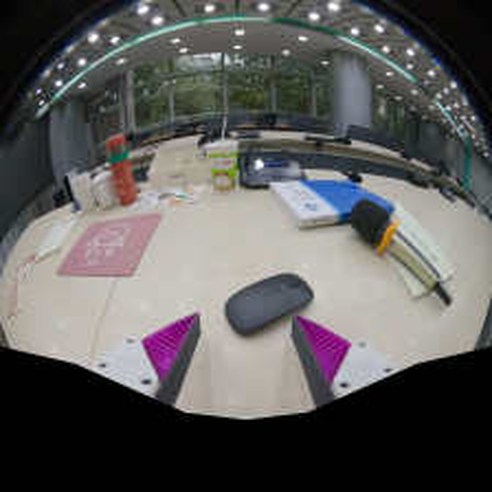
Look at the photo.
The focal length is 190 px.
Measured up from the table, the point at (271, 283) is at 2cm.
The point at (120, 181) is 8cm above the table.
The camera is 20cm above the table.
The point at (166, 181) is 2cm above the table.
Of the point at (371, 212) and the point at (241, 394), the point at (371, 212) is higher.
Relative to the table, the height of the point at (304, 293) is 2cm.
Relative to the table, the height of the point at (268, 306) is 2cm.
